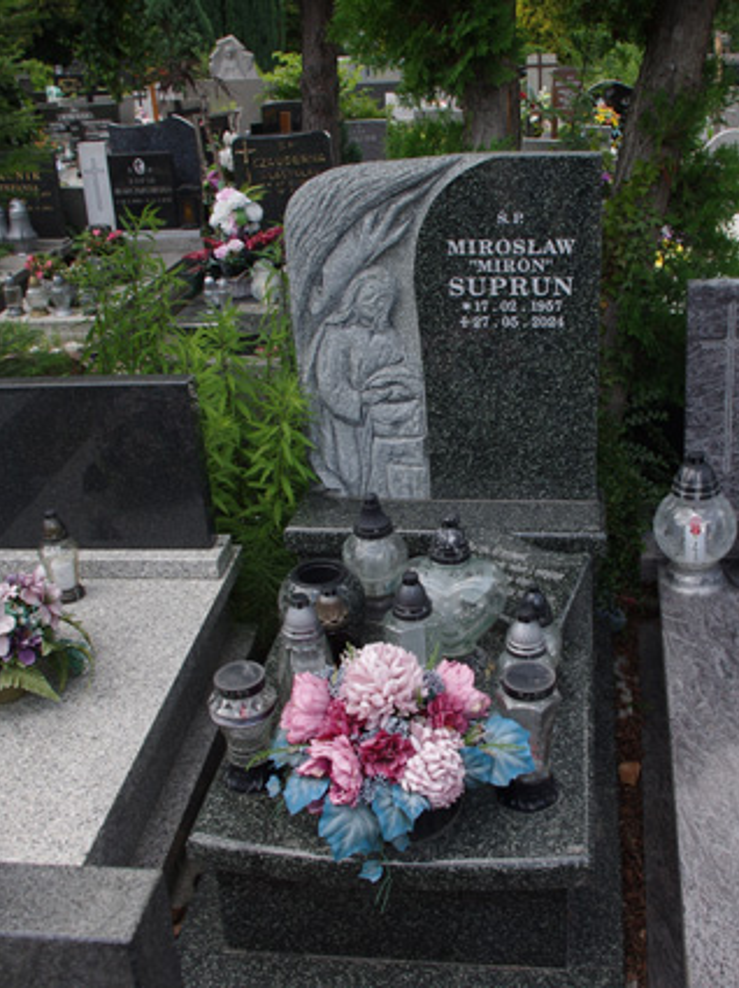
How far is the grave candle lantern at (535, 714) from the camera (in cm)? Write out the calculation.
Endpoints: (528, 658), (528, 812)
Real size: about 26.2 cm
Size in the image = 812 - 658 = 154 px
Focal length: about 1110 px
Distance from the camera = focal length * real size / size in the image = 1110 * 26.2 / 154 = 188.8 cm
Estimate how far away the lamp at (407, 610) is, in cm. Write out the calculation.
Endpoints: (415, 570), (419, 662)
Real size: about 18.1 cm
Size in the image = sqrt((419 - 415)^2 + (662 - 570)^2) = 92 px
Distance from the camera = focal length * real size / size in the image = 1110 * 18.1 / 92 = 218.4 cm
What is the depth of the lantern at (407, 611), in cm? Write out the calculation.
Endpoints: (414, 570), (419, 663)
Real size: about 18.1 cm
Size in the image = sqrt((419 - 414)^2 + (663 - 570)^2) = 93 px
Distance from the camera = focal length * real size / size in the image = 1110 * 18.1 / 93 = 216.0 cm
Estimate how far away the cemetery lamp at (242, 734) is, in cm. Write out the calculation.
Endpoints: (243, 659), (243, 793)
Real size: about 23.6 cm
Size in the image = 793 - 659 = 134 px
Distance from the camera = focal length * real size / size in the image = 1110 * 23.6 / 134 = 195.5 cm
